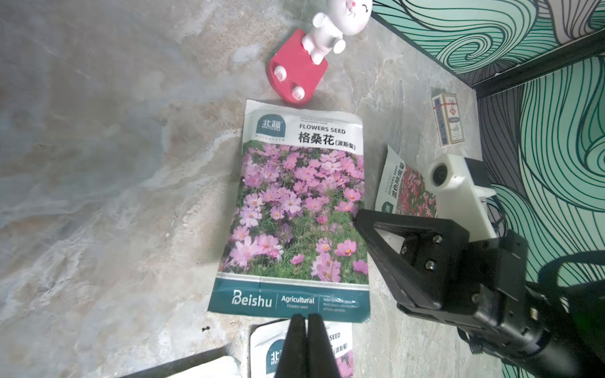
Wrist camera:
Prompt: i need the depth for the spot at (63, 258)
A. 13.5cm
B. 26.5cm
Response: A

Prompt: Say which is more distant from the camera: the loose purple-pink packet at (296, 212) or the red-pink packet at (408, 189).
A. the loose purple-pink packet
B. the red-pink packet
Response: B

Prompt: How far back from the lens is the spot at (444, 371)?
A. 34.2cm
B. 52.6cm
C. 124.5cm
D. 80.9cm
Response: A

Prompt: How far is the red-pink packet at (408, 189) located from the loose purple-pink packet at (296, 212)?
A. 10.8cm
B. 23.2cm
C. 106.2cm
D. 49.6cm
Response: B

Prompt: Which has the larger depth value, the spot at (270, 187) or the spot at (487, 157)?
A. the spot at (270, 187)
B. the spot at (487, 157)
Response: B

